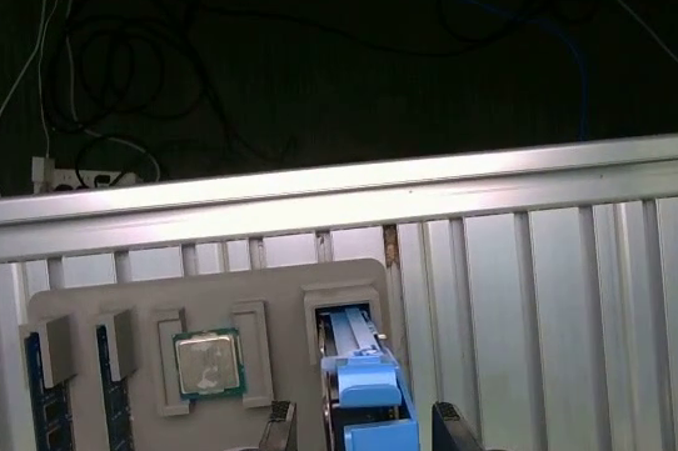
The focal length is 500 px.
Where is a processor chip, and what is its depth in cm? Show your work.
Location: (207, 355)
Endpoints: (206, 332), (213, 395)
Apparent span = √((213 − 206)² + (395 − 332)²) = 63 px
True span ≈ 3.6 cm
Distance = focal length × true span ÷ apparent span = 500 × 3.6 ÷ 63 = 28.6 cm
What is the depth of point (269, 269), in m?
0.29
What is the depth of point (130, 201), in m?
0.29
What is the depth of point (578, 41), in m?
1.12
